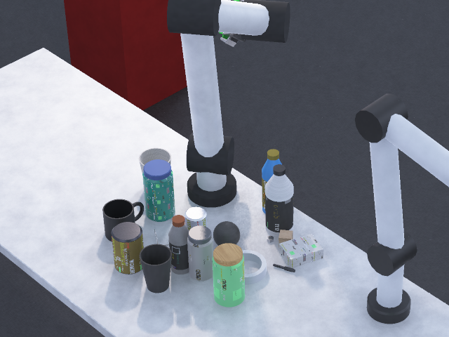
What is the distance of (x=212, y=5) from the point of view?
3.036 m

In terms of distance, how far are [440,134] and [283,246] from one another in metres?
1.998

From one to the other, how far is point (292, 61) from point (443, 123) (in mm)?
717

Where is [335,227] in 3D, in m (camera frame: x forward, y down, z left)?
(4.776, 0.204, -0.388)

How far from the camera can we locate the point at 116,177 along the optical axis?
11.826 ft

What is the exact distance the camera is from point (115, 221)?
3356 millimetres

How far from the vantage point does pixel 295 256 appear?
10.820 feet

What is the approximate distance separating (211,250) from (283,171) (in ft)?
0.861

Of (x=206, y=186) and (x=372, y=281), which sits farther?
(x=206, y=186)

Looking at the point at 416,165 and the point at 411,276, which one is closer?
the point at 411,276

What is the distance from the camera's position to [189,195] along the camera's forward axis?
3513 mm

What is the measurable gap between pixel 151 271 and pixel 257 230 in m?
0.347

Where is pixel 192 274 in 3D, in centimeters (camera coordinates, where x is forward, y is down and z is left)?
(327.2, 25.4, 7.6)

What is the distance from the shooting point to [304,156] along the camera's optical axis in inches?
200.73

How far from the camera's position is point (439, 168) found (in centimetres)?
279.4

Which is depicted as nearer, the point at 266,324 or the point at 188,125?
the point at 266,324

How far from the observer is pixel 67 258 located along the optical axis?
336.1cm
